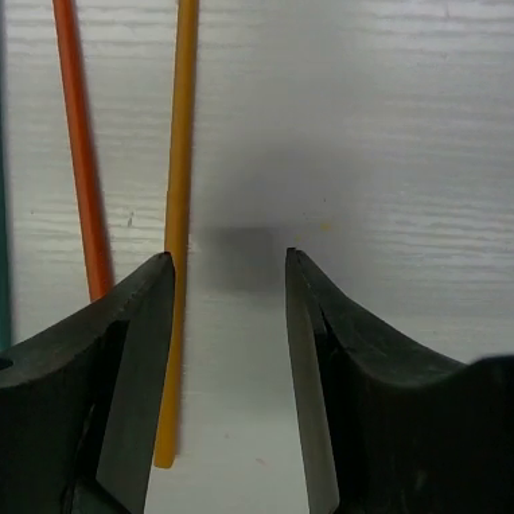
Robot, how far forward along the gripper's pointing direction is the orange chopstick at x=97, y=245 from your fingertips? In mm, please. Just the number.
17
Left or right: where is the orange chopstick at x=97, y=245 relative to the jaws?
left
